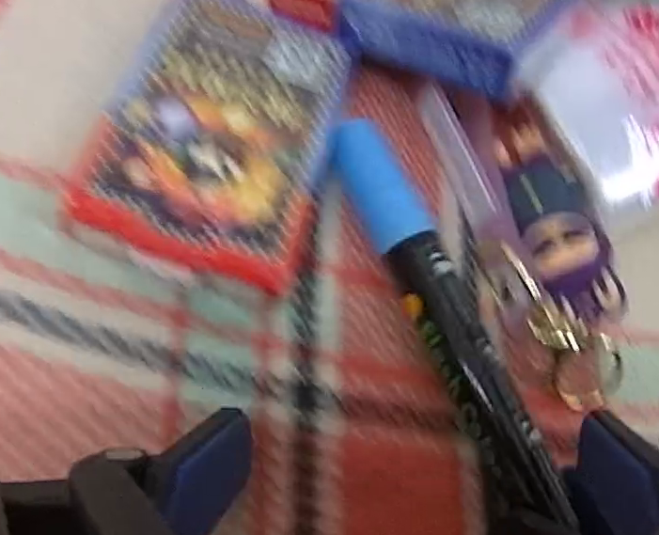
| depth at pixel (356, 236) | 19.4 cm |
| the marker at (432, 274) camera range | 17.6 cm |
| camera range gap pixel (505, 440) over pixel (191, 502) | 5.2 cm |
| more distant of pixel (209, 496) / pixel (341, 233) | Pixel (341, 233) |
| distance from the marker at (432, 274) to pixel (505, 440) | 4.6 cm |
| Euclidean distance pixel (239, 497) to pixel (191, 502) | 4.4 cm |
